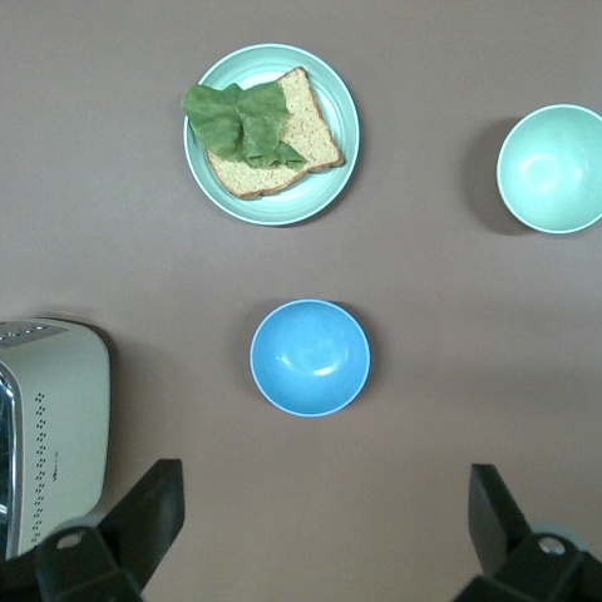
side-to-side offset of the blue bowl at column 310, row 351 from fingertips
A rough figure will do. 5 centimetres to the left
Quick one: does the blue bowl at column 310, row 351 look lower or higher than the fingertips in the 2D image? Higher
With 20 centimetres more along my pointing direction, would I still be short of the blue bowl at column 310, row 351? Yes
